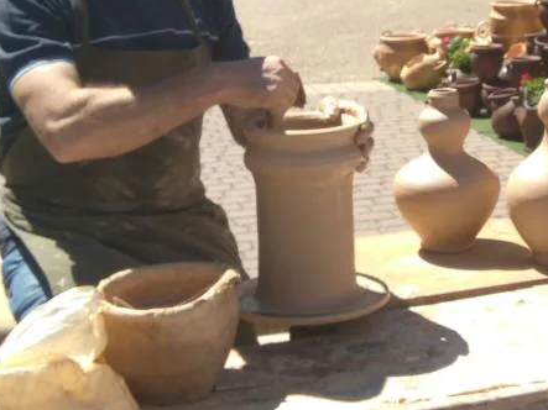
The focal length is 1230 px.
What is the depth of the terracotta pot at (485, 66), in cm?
853.9
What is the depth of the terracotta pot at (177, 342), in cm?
243.8
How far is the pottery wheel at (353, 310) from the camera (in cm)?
279.3
